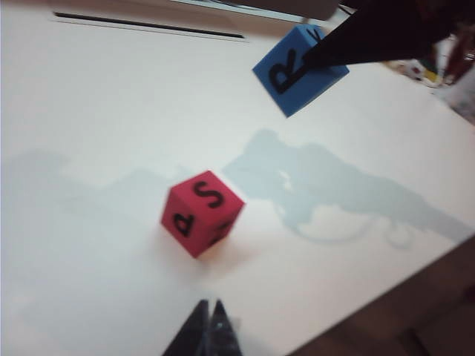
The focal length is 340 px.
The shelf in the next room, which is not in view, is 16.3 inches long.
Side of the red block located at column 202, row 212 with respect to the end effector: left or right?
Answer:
Left.
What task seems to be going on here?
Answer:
Moving lettered blocks
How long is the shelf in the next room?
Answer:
The shelf in the next room is 16.3 inches long.
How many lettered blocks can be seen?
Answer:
Two
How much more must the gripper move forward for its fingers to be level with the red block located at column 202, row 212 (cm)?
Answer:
18.0 cm.
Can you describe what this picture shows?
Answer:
A red lettered block sits on a white table while a dark gripper holds a blue lettered block above the surface.
